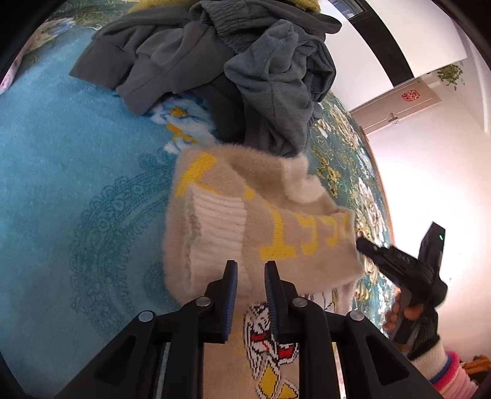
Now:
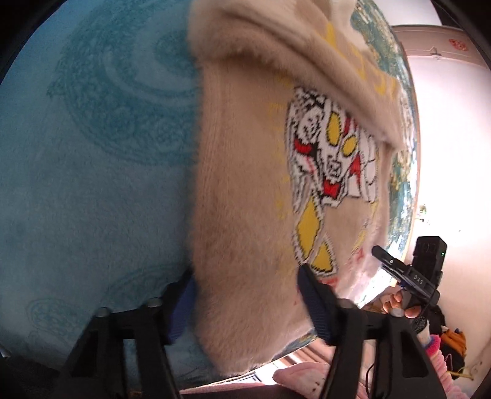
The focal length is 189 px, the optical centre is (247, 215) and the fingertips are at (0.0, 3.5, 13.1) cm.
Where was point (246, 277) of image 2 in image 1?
out of view
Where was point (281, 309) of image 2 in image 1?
out of view
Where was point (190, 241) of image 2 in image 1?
out of view
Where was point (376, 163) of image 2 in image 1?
[335, 303]
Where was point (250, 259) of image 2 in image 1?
out of view
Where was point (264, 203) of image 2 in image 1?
[231, 382]
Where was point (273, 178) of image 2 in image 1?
[236, 366]
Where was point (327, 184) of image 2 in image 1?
[281, 350]
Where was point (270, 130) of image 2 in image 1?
[231, 339]
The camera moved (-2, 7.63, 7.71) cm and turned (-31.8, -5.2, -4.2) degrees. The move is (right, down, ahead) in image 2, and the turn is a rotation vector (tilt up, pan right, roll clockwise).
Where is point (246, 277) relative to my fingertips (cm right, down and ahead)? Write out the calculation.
In image 1: out of view, so can't triangulate
Estimated depth ≈ 13.1 cm
Right of the camera ≈ -0.1 cm
Down from the camera ≈ 4.5 cm
From the fingertips = (right, down, depth) - fingertips = (-0.1, 4.5, 13.1) - (0.0, 3.5, 13.1) = (-0.1, 1.0, 0.0) cm
Between the fingers? yes
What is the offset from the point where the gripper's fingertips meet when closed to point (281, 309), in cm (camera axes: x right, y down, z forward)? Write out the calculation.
In image 1: out of view, so can't triangulate
Estimated depth ≈ 15.7 cm
Right of the camera ≈ 3.1 cm
Down from the camera ≈ 8.7 cm
From the fingertips = (right, down, depth) - fingertips = (3.1, 8.7, 15.7) - (0.0, 3.5, 13.1) = (3.1, 5.2, 2.6) cm
Between the fingers? no
